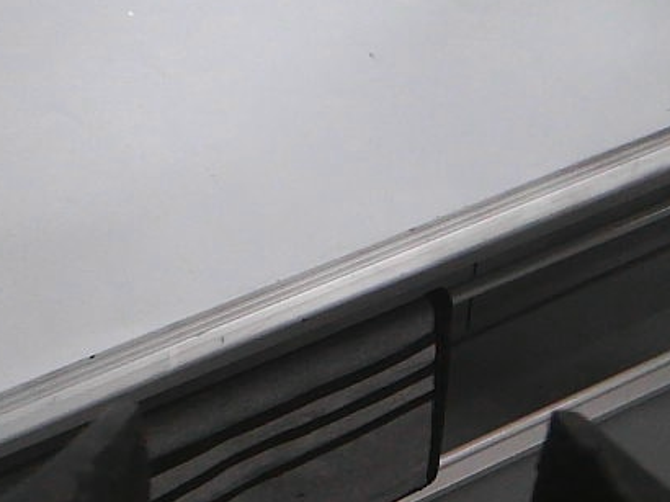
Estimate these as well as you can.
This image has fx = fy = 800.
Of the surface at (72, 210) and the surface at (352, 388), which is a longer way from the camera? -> the surface at (352, 388)
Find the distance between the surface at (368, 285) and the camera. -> approx. 0.330 m
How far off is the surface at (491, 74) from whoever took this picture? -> approx. 0.323 m
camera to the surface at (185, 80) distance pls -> approx. 0.287 m
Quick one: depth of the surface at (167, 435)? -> approx. 0.425 m
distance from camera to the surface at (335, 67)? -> approx. 0.302 m
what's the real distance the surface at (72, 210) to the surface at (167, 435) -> approx. 0.175 m
